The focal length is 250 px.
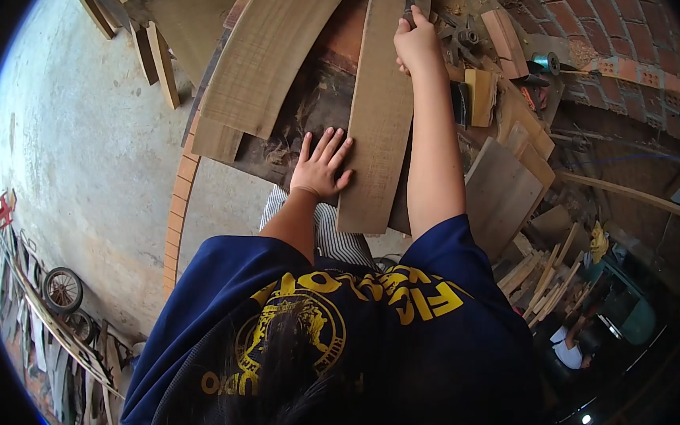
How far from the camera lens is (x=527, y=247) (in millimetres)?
1243

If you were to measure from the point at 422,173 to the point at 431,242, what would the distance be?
3.60 inches

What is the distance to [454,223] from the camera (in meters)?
0.291

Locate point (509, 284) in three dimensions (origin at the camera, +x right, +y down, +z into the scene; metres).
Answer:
(1.048, 0.463, 1.207)

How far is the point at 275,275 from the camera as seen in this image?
218 millimetres

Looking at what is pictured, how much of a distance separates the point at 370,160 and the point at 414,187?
18.5 cm

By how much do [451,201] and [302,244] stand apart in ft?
0.662

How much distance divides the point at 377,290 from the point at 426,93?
0.789 ft

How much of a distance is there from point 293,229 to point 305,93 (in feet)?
0.906

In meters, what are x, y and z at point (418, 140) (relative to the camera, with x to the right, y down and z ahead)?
(0.105, -0.096, 0.305)

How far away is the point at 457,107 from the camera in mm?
462

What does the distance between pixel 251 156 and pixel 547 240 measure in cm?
190.0

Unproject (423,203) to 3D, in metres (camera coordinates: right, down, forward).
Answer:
(0.113, -0.012, 0.317)

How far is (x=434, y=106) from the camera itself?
27.0 cm

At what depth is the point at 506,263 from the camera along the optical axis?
1936 millimetres

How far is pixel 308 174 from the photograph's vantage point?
47.6cm

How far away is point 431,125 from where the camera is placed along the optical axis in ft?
0.917

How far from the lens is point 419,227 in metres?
0.332
